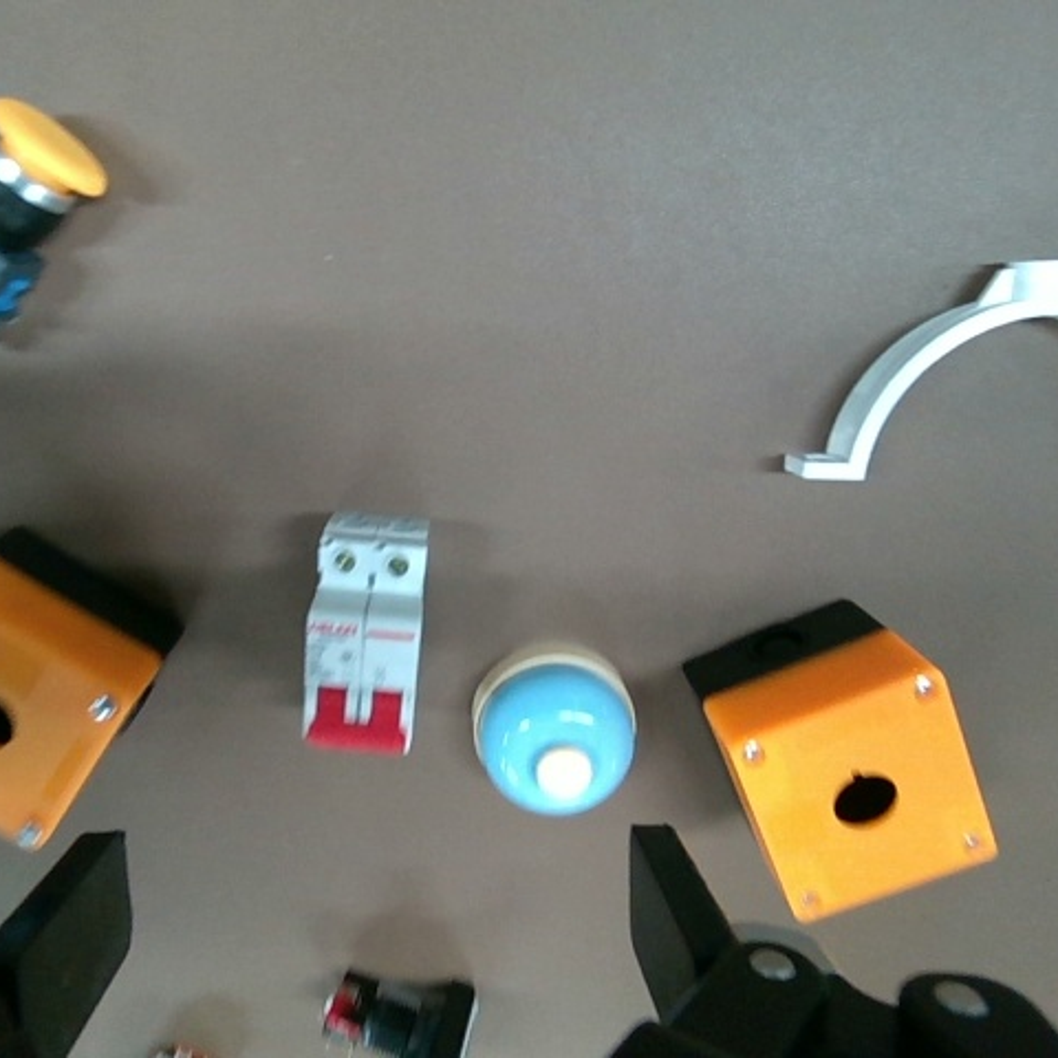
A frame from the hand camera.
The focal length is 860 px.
**Question:** Of the two ends of the x-interval covering the circuit breaker and the blue dome button seen at (554, 728), which, left or right, is set by the blue dome button seen at (554, 728)?
**Answer:** Right.

**Question:** Is pulling the blue dome button seen at (554, 728) to the right in the photo a way to move it away from the circuit breaker?
**Answer:** Yes.

